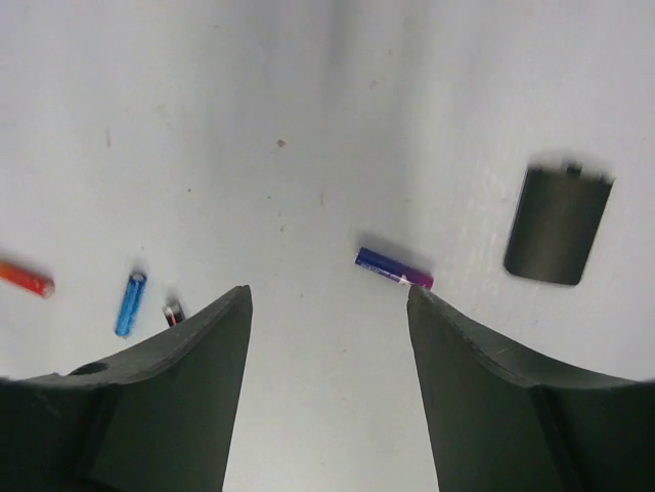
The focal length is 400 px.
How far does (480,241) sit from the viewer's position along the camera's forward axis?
212 millimetres

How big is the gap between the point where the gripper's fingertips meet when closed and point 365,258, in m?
0.07

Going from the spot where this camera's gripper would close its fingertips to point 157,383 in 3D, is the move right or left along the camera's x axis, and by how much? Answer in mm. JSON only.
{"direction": "left", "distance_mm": 30}

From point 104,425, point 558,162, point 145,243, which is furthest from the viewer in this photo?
point 145,243

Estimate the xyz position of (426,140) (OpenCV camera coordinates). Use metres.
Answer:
(0.048, -0.055, 0.204)

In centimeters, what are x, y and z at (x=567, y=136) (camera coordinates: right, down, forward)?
(11.4, -5.4, 19.2)

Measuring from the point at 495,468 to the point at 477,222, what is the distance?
0.505ft

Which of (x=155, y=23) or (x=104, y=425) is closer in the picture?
(x=104, y=425)

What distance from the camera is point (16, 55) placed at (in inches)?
9.04

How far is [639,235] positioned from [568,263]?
0.04m

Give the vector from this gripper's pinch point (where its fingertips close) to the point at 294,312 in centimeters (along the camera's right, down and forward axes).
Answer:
(-2.2, 2.1, 9.2)

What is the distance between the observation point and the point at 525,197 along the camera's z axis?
200 mm

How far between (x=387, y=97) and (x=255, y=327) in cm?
15.4

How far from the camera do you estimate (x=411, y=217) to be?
215mm

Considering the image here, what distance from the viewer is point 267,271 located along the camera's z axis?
0.24 metres

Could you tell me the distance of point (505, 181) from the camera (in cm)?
20.2

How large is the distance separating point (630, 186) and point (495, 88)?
0.08 metres

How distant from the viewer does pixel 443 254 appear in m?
0.22

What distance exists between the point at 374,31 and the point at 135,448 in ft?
0.65

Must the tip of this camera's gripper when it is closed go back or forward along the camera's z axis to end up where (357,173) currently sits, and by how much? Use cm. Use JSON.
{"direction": "forward", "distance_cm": 6.5}

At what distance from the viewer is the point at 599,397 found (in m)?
0.04

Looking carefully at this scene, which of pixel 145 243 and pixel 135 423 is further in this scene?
pixel 145 243

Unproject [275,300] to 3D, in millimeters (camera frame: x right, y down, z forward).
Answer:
(-34, 31, 242)

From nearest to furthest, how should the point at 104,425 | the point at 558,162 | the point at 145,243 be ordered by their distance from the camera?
the point at 104,425 < the point at 558,162 < the point at 145,243

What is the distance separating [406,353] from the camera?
23.6 cm

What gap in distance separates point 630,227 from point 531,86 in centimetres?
8.6

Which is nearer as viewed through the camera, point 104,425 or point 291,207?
point 104,425
